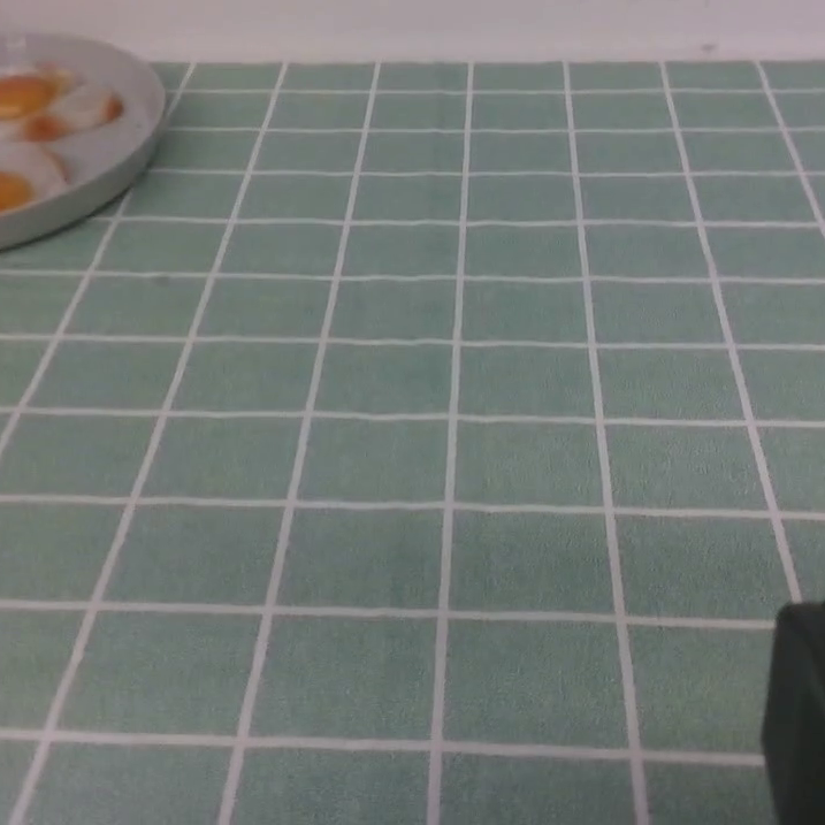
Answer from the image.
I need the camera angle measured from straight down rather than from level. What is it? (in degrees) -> 48
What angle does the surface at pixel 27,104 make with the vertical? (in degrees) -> 83
